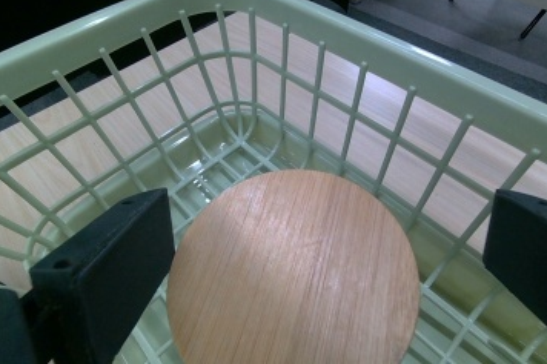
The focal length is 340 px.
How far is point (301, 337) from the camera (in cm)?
8.0
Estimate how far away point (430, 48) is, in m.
1.477
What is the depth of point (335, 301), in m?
0.084
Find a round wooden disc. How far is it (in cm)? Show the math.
Pixel: (292, 291)
Endpoints: (172, 267), (415, 267)
Apparent span = 415 - 172 = 243 px
Physical span ≈ 6.5 cm
Distance from the camera = focal length · physical span / apparent span = 340 · 6.5 / 243 = 9.1 cm
